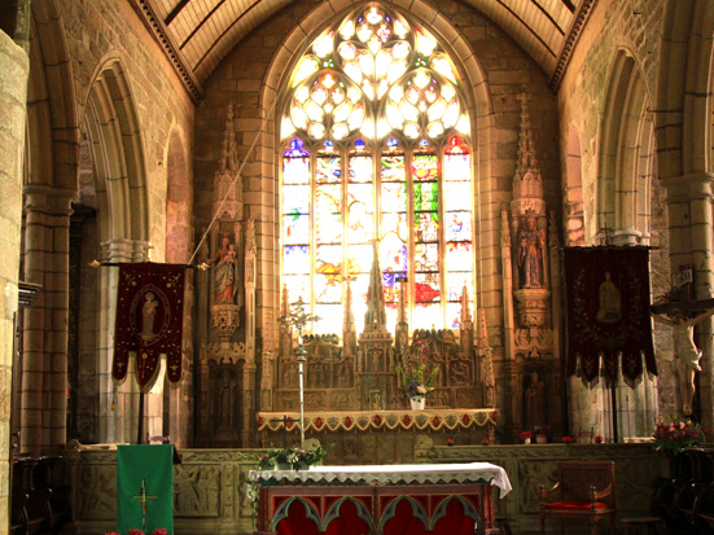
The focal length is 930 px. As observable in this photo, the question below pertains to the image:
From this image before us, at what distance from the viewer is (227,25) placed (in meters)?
14.6

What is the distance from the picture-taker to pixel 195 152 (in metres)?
15.2

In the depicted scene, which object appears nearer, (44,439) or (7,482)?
(7,482)

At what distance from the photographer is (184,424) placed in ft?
45.3

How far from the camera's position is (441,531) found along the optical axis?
7088 millimetres

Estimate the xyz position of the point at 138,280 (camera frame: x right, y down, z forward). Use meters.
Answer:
(-2.29, 0.14, 9.74)

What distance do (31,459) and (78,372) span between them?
628 centimetres

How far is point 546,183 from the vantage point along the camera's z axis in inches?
589

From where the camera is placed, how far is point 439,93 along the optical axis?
16.0 m

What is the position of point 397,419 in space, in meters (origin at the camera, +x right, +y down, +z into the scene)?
(0.52, 1.97, 12.10)

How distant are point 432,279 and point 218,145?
4.12 metres

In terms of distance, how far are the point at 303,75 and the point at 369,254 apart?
3329 millimetres

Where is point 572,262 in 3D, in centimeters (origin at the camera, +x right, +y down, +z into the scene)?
(231, -6, 1005)

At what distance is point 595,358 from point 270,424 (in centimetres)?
470

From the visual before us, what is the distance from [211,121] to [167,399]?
4.77 meters

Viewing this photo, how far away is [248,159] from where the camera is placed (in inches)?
597

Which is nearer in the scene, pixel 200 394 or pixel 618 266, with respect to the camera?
pixel 618 266

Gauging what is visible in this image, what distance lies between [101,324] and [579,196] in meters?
7.32

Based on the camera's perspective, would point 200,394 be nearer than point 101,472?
No

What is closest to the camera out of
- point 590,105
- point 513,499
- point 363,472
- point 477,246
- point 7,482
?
point 7,482

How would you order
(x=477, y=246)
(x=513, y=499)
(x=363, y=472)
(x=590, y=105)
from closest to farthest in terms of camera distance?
(x=363, y=472) → (x=513, y=499) → (x=590, y=105) → (x=477, y=246)

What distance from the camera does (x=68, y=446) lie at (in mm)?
9650

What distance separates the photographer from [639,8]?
1041 centimetres
